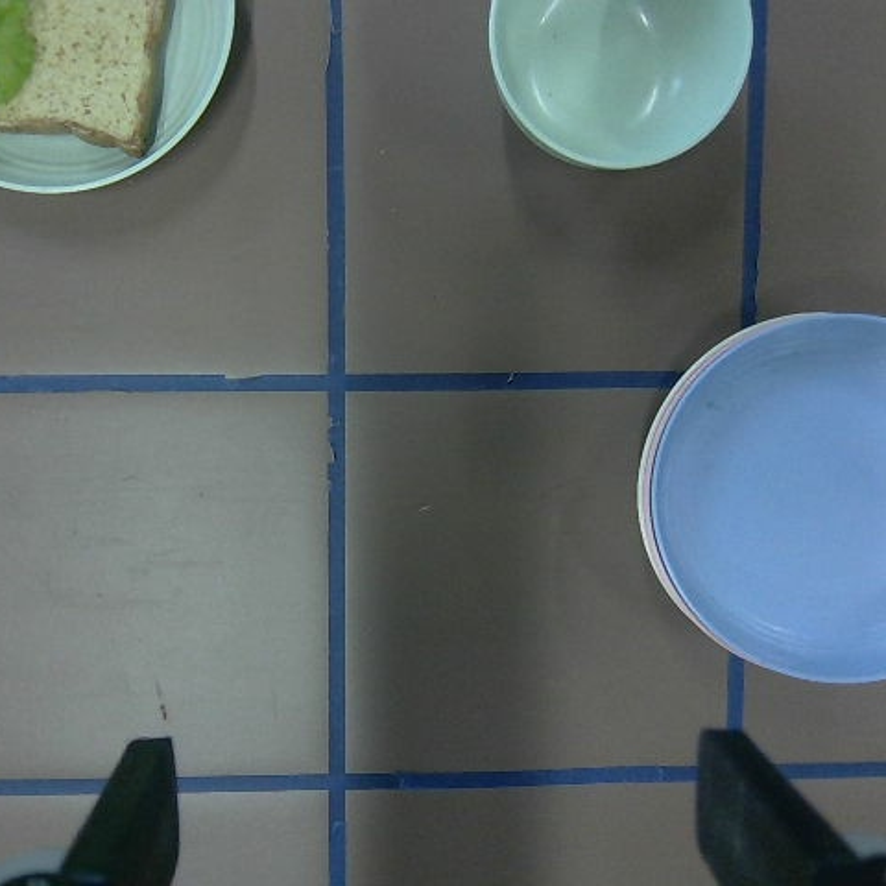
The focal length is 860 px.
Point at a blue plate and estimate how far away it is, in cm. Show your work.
Pixel: (800, 466)
Edge pixels: (800, 316), (800, 676)
Span in the image = 676 - 316 = 360 px
Physical span: about 20.5 cm
Depth = focal length * physical span / span in the image = 860 * 20.5 / 360 = 49.0 cm
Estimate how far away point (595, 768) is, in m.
0.531
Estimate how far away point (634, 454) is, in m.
0.512
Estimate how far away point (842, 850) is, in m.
0.106
